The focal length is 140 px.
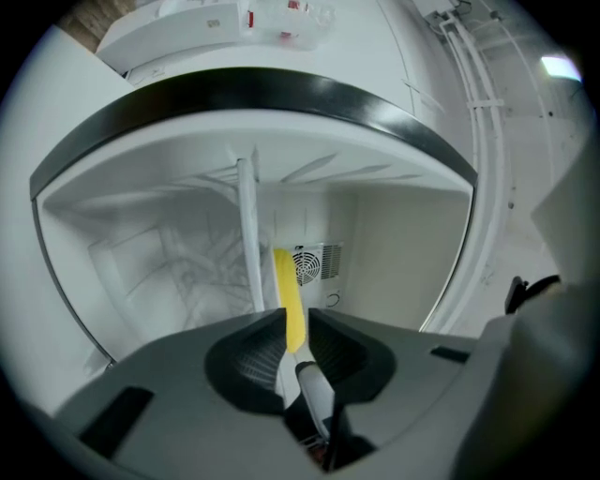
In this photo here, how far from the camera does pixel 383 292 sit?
0.24 meters

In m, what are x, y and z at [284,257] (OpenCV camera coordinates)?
(-0.023, 0.028, 0.220)

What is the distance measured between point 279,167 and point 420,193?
0.19m

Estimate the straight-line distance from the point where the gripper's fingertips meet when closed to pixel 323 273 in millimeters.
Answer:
223

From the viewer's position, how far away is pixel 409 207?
181 millimetres

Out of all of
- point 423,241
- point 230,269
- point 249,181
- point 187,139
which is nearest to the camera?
point 187,139

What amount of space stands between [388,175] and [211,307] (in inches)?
15.23

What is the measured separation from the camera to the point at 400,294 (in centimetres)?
20.6

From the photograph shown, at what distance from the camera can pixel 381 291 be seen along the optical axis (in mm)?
251

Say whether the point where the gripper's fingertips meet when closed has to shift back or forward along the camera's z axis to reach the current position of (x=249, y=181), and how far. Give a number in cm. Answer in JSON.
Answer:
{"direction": "back", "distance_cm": 3.0}

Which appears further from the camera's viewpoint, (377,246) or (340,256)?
(340,256)

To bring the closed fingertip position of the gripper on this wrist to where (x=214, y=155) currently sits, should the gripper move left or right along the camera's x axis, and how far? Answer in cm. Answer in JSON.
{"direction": "left", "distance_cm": 5.0}

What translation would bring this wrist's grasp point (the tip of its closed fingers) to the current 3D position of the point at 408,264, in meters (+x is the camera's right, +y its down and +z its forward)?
(0.167, -0.013, 0.082)

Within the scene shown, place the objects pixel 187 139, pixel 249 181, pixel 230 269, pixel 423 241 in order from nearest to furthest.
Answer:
pixel 187 139 → pixel 249 181 → pixel 423 241 → pixel 230 269

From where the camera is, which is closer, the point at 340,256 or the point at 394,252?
the point at 394,252

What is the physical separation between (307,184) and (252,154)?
0.644 feet

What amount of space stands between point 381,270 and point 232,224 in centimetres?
29.2

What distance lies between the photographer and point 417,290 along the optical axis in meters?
0.18

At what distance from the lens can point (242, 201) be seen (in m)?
0.08

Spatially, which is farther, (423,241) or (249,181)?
(423,241)

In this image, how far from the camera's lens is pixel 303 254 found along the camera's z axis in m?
0.29

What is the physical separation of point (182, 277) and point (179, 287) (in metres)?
0.02

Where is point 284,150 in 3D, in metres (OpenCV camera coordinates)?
(-0.007, -0.044, 0.062)

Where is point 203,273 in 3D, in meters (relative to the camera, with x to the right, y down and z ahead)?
(-0.191, 0.067, 0.248)

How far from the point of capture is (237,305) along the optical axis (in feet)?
0.96

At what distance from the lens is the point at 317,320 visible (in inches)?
3.59

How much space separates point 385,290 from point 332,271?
128mm
